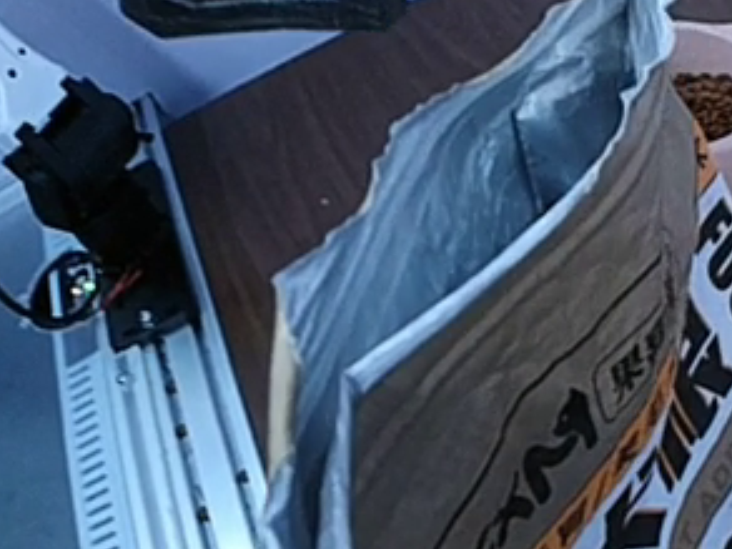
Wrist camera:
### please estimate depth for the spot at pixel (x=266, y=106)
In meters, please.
0.726 meters

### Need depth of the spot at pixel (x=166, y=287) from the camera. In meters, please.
0.605 meters

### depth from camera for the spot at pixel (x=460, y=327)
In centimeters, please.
10.7 centimeters

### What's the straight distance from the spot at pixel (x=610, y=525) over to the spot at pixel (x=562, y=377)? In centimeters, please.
3.9 centimeters

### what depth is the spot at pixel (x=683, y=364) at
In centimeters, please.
17.5 centimeters

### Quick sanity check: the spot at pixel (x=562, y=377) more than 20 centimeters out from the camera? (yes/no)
no

